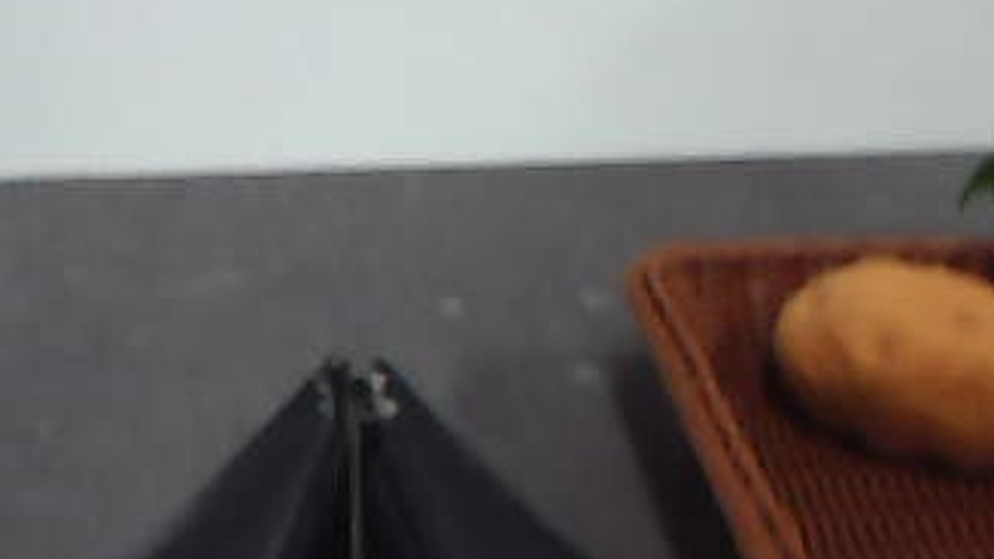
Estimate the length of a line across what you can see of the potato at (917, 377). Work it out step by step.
True size ≈ 6.2 cm
Opposite edges: (902, 453), (940, 268)
Size in pixels = √((940 - 902)² + (453 - 268)²) = 189 px
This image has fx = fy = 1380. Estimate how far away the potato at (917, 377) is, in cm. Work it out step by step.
Depth = focal length · true size / size in pixels = 1380 · 6.2 / 189 = 45.3 cm
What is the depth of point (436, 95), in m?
0.78
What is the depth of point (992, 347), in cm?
43.4
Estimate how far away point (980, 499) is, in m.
0.44
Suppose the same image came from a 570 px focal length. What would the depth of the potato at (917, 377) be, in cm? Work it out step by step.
Depth = focal length · true size / size in pixels = 570 · 6.2 / 189 = 18.7 cm
